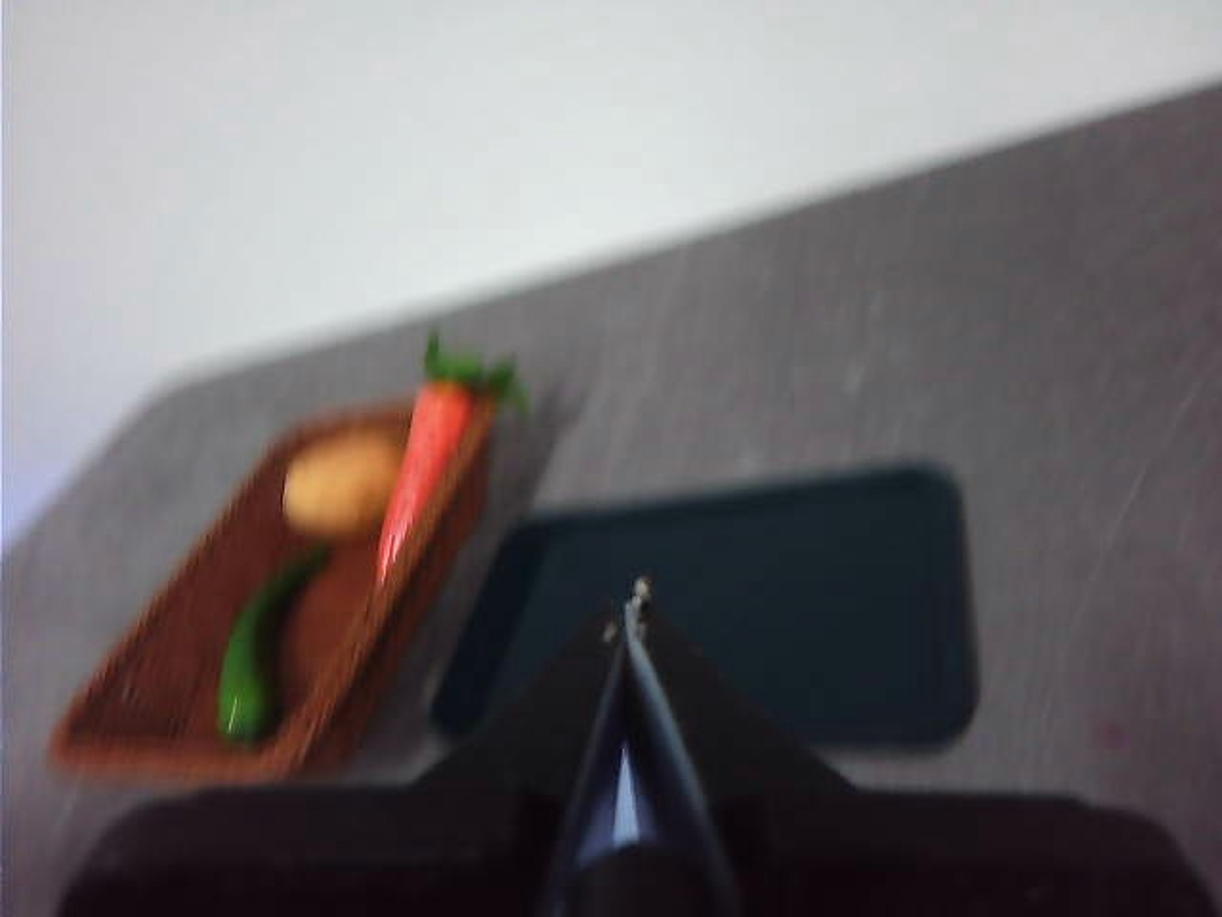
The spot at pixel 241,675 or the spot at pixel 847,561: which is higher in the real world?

The spot at pixel 241,675

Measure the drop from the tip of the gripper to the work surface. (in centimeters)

23.2 cm

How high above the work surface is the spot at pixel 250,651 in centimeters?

3.7 cm

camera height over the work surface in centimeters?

32.9 cm

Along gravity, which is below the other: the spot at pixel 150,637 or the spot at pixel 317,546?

The spot at pixel 317,546

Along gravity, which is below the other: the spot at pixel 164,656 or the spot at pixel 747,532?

The spot at pixel 747,532

